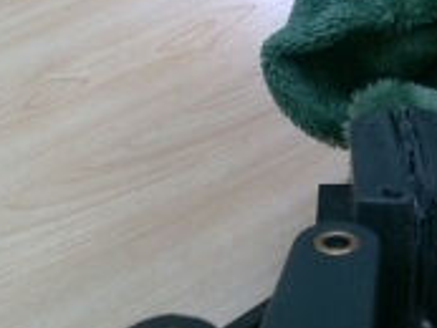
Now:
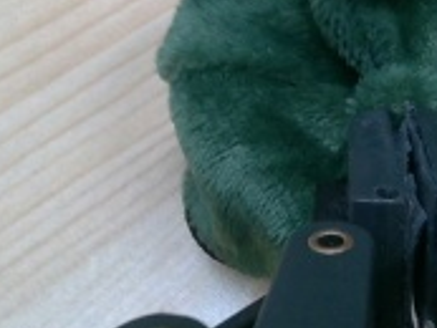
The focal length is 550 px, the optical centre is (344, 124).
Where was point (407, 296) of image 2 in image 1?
on the gripper
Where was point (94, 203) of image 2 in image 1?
out of view
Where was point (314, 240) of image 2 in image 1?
on the gripper
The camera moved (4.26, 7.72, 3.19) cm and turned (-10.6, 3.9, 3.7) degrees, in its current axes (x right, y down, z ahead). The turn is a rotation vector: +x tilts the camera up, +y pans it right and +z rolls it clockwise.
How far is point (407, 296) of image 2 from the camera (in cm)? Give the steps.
Same point in image 1: it moves with the camera, so can't triangulate
Estimated depth ~ 7.8 cm
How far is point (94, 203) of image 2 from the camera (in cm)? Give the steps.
Same point in image 1: out of view, so can't triangulate
Estimated depth ~ 15.3 cm
